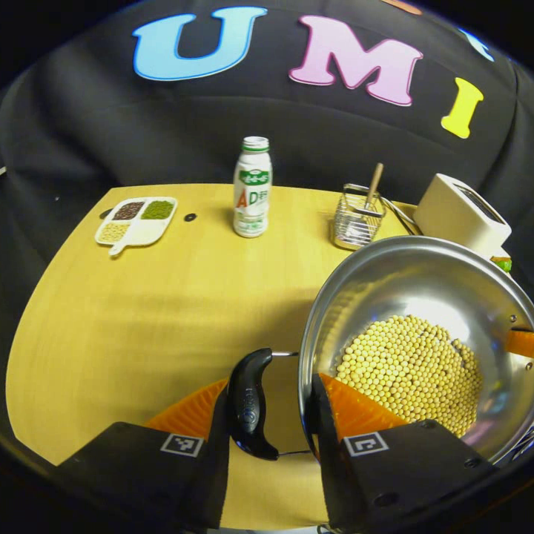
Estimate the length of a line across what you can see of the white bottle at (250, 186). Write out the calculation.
Actual size ≈ 6.0 cm
Endpoints: (233, 186), (271, 186)
Size in the image = 271 - 233 = 38 px
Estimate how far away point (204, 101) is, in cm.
42.1
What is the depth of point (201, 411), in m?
0.091
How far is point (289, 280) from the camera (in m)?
0.378
